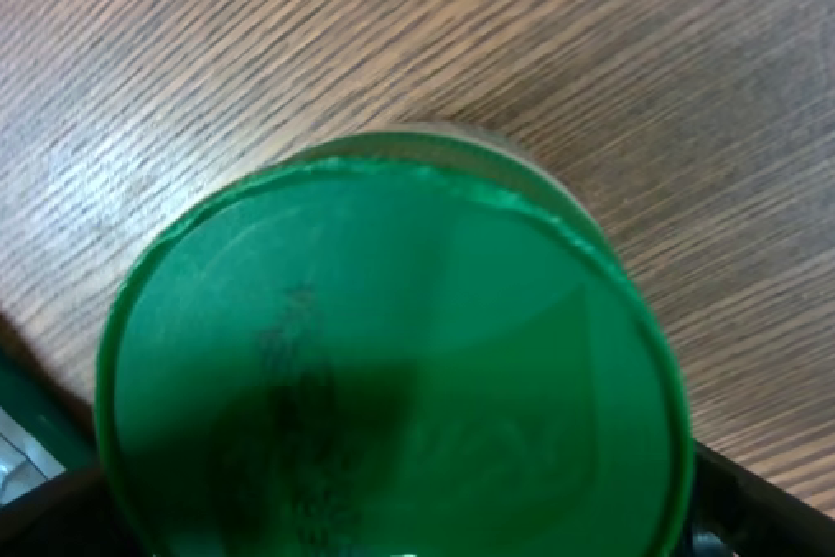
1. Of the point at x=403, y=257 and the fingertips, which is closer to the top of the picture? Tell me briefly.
The point at x=403, y=257 is nearer the top of the picture than the fingertips.
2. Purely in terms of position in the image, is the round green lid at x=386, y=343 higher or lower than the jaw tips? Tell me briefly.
The round green lid at x=386, y=343 is higher in the image.
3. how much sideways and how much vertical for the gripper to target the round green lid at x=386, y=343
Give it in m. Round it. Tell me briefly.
You'd go 0.00 metres left and 0.03 metres up.
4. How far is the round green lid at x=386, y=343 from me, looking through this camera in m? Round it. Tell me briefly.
The round green lid at x=386, y=343 sits about 0.06 metres away.
